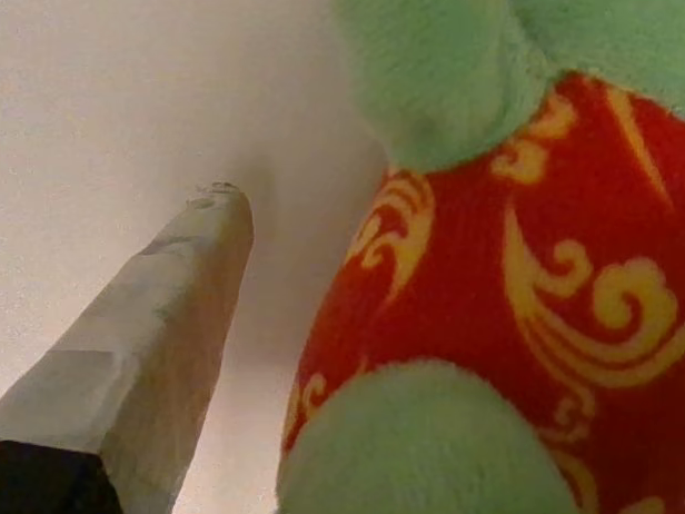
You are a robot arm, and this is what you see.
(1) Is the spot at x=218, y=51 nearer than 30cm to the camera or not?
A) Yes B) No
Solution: A)
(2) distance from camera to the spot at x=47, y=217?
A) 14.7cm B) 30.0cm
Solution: A)
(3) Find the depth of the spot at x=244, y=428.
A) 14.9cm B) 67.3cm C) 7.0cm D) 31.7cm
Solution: A)
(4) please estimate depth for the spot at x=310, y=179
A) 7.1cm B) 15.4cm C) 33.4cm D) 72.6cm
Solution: B)
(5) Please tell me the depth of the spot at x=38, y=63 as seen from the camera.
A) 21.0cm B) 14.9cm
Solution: B)
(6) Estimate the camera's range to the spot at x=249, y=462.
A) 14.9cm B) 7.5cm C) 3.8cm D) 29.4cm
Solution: A)
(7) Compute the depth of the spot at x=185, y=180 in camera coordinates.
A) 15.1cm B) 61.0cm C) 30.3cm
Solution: A)
